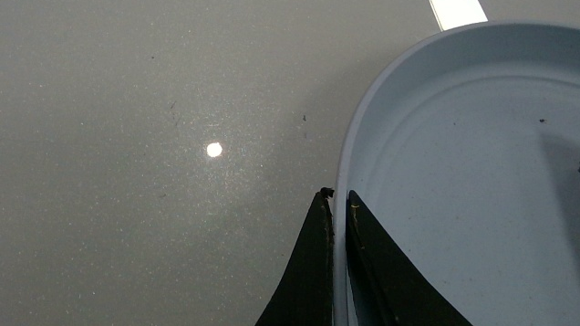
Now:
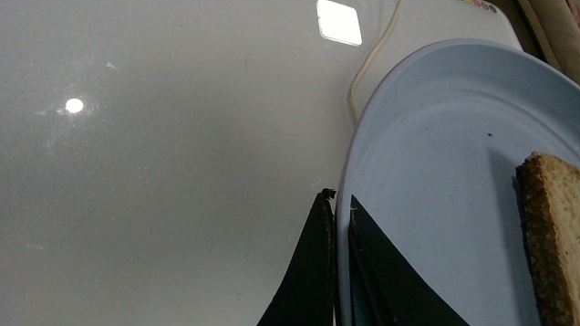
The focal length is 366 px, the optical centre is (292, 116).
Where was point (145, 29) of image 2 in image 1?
out of view
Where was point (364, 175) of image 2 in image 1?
moved
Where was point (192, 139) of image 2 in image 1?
out of view
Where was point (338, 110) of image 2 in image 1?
out of view
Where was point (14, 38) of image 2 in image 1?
[249, 12]
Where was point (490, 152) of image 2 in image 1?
moved
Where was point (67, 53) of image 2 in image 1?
[346, 22]
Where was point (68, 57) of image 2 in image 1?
[351, 30]
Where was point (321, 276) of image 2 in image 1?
on the gripper
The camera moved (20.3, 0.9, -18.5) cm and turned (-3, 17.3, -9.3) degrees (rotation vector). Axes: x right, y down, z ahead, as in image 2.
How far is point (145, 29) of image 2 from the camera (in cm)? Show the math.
Match in image 1: out of view, so can't triangulate
Depth ≈ 40.8 cm
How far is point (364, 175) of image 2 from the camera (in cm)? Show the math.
Match in image 1: it moved, so can't triangulate
Depth ≈ 11.5 cm
